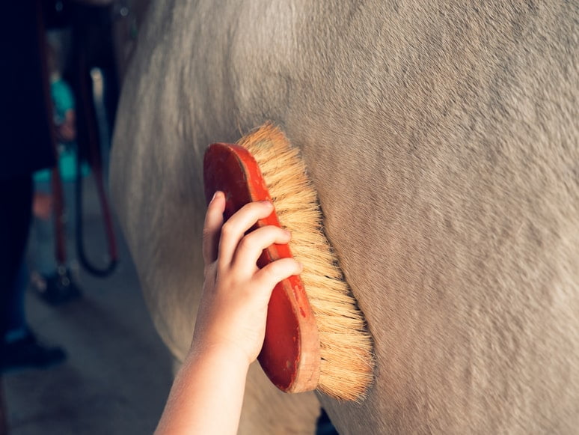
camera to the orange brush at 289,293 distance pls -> 24.1 in.
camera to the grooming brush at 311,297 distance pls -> 24.7 in.
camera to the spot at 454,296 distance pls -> 20.3 in.
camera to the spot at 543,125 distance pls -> 18.7 in.
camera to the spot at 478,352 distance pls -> 19.9 in.
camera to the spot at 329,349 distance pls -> 24.4 in.
